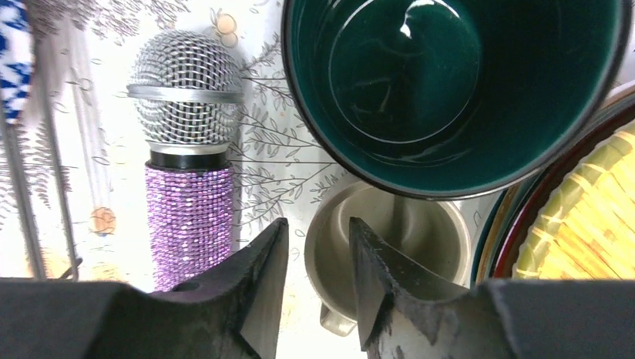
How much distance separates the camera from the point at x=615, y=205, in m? approximately 0.126 m
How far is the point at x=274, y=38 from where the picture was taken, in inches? approximately 6.8 in
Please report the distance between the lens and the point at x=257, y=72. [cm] approximately 17.6 cm
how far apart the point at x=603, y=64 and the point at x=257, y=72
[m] approximately 0.142 m
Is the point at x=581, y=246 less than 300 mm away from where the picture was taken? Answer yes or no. yes
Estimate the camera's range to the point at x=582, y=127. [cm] approximately 8.9 cm
